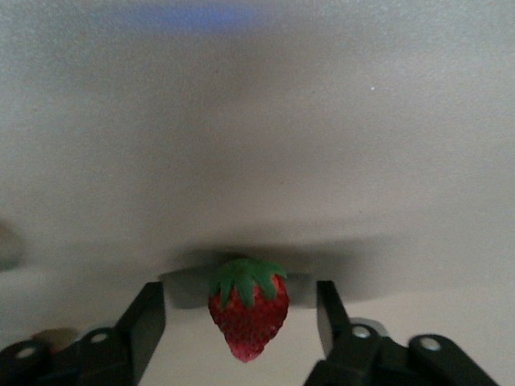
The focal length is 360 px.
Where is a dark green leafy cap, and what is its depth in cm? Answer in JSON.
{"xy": [240, 273], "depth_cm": 13.7}
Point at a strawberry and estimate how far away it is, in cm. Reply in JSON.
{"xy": [248, 296], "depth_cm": 13.2}
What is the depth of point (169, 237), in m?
0.143
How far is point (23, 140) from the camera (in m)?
0.124
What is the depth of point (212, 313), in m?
0.139
